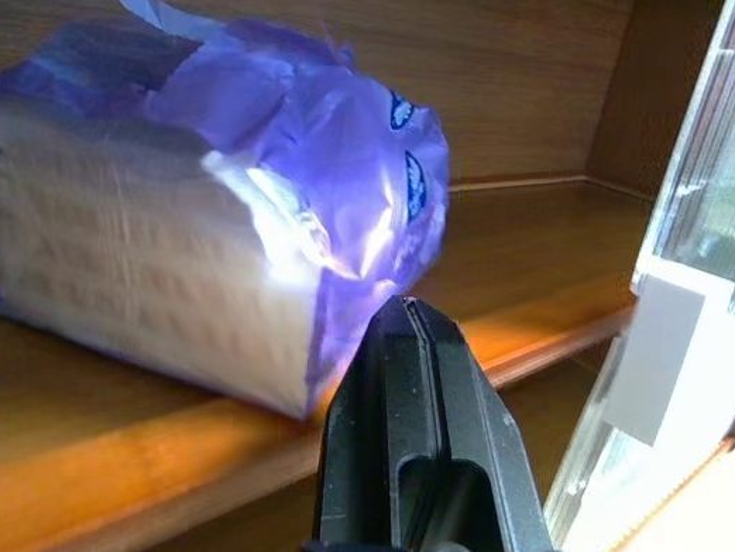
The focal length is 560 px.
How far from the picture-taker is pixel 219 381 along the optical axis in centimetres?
13.4

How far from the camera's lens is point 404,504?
6.7 cm

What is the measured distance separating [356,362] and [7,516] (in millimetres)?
66

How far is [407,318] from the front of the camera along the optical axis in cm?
9.4

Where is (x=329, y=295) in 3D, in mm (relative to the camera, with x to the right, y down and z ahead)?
(-8, 4, 123)

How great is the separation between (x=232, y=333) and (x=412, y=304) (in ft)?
0.161

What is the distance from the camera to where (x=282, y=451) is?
0.120m

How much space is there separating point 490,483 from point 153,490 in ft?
0.217

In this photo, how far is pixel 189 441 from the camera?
0.118 m

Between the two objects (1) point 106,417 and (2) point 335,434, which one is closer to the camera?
(2) point 335,434

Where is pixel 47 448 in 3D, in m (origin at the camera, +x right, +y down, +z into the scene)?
(-0.063, 0.034, 0.109)

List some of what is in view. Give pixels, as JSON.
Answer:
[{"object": "box", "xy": [199, 198]}]

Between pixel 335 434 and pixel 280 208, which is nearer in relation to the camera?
pixel 335 434

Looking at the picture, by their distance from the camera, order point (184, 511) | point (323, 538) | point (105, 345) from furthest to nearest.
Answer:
point (105, 345) > point (184, 511) > point (323, 538)

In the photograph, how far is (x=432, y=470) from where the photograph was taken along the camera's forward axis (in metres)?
0.069

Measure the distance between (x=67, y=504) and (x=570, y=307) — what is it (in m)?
0.172

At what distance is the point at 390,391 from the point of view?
0.075 metres

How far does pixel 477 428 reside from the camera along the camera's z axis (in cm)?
7.2
